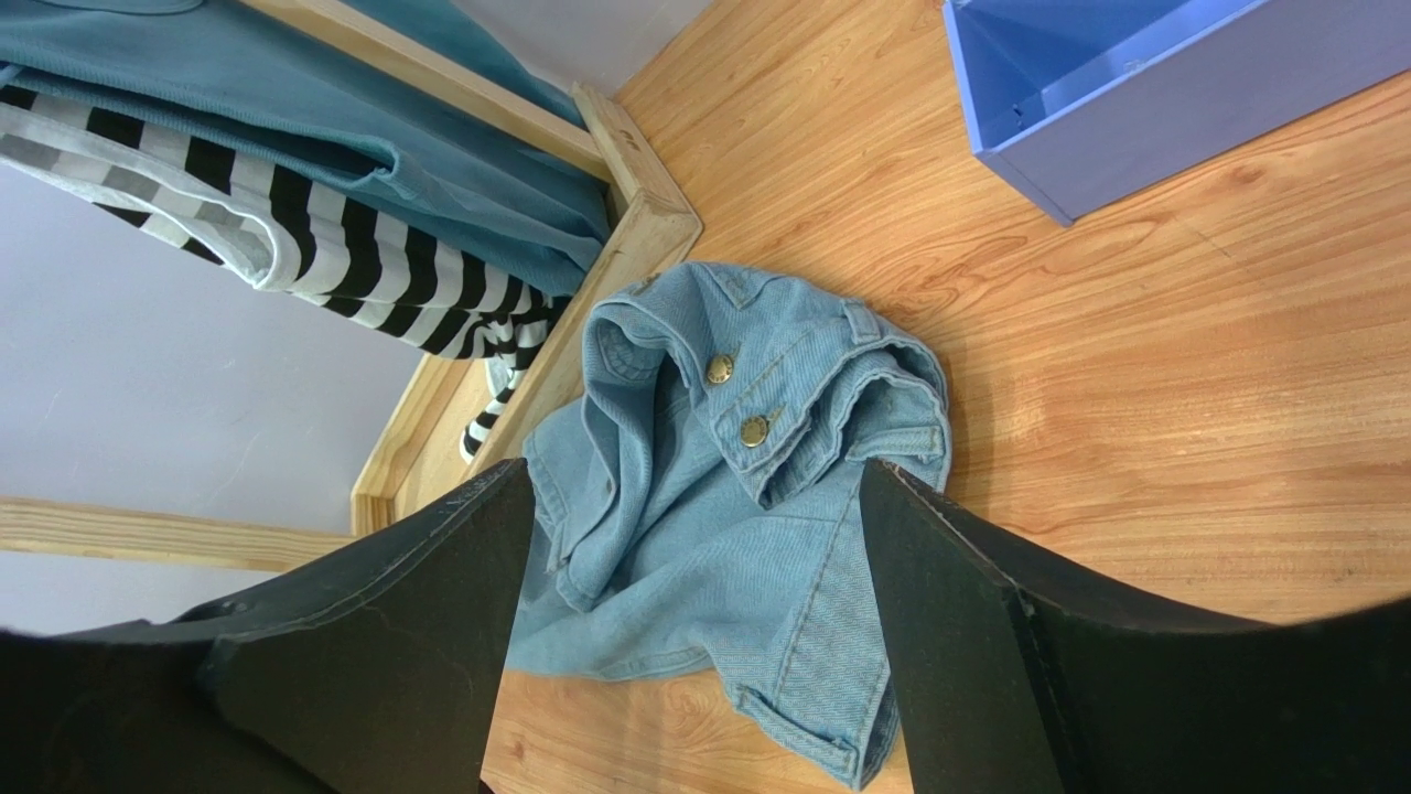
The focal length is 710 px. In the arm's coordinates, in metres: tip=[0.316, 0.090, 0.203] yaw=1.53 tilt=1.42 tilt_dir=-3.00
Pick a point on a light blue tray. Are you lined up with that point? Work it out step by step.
Light blue tray: pixel (1159, 84)
Where the gripper would land if lowered vertically: (1085, 587)
Offset right in the picture ≈ 0.083 m
Offset up in the picture ≈ 0.139 m
Picture right, in the arm's axes = (cos(yaw), sin(yaw)) = (cos(1.53), sin(1.53)) = (0.041, 0.999)
Picture up, in the arm's axes = (-sin(yaw), cos(yaw)) = (-0.999, 0.041)
Move = offset right × picture right + offset up × picture up = 0.083 × (0.041, 0.999) + 0.139 × (-0.999, 0.041) = (-0.135, 0.089) m
Goal = tip + move = (0.316, 0.090) + (-0.135, 0.089) = (0.181, 0.179) m
Distance to move = √((-0.135)² + 0.089²) = 0.162 m
Lined up (within 0.02 m)? 0.162 ≥ 0.02, so no
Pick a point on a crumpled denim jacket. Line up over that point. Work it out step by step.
Crumpled denim jacket: pixel (745, 481)
Where the gripper would land if lowered vertically: (1085, 587)
Offset right in the picture ≈ -0.141 m
Offset up in the picture ≈ 0.071 m
Picture right, in the arm's axes = (cos(yaw), sin(yaw)) = (cos(1.53), sin(1.53)) = (0.041, 0.999)
Picture up, in the arm's axes = (-sin(yaw), cos(yaw)) = (-0.999, 0.041)
Move = offset right × picture right + offset up × picture up = -0.141 × (0.041, 0.999) + 0.071 × (-0.999, 0.041) = (-0.077, -0.138) m
Goal = tip + move = (0.316, 0.090) + (-0.077, -0.138) = (0.239, -0.048) m
Distance to move = √((-0.077)² + (-0.138)²) = 0.158 m
Lined up before the move (within 0.02 m)? 0.158 ≥ 0.02, so no
